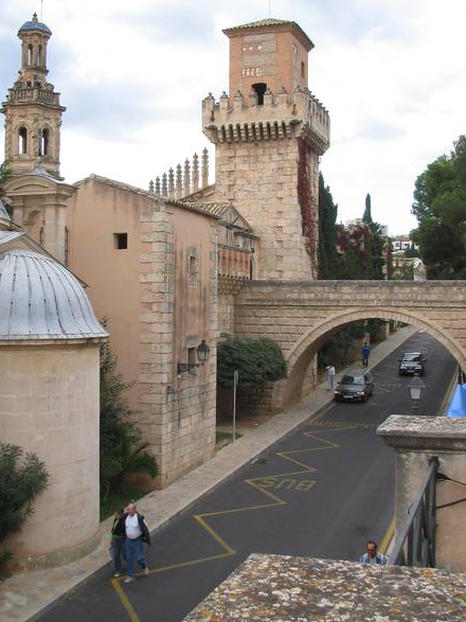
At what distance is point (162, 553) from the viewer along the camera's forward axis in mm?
14006

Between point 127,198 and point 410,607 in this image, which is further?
point 127,198

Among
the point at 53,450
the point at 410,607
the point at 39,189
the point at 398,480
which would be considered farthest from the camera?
the point at 39,189

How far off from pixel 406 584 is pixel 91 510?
11629mm

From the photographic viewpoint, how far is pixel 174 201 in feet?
60.3

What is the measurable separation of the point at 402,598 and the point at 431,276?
139 ft

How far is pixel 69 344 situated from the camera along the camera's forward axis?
522 inches

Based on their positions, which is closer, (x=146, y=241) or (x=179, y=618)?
(x=179, y=618)

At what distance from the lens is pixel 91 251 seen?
18659 mm

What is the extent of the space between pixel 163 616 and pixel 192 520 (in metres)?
4.85

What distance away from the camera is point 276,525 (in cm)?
1580

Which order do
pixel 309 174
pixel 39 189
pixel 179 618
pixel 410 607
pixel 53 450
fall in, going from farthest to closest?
pixel 309 174, pixel 39 189, pixel 53 450, pixel 179 618, pixel 410 607

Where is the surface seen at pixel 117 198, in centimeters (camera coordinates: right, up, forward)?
(-290, 280, 1845)

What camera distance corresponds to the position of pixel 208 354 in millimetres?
20255

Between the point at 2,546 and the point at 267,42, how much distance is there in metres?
27.4

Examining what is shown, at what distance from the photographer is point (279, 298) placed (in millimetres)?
29219

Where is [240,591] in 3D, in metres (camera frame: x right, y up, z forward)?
(0.03, -1.11, 2.93)

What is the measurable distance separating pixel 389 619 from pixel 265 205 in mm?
31560

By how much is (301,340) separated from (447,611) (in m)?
26.2

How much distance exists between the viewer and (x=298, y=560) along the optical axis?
3.28 metres

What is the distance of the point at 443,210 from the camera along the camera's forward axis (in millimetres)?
38427

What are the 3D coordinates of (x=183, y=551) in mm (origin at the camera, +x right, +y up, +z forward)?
(-939, -4584, 14124)

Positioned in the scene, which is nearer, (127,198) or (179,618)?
(179,618)
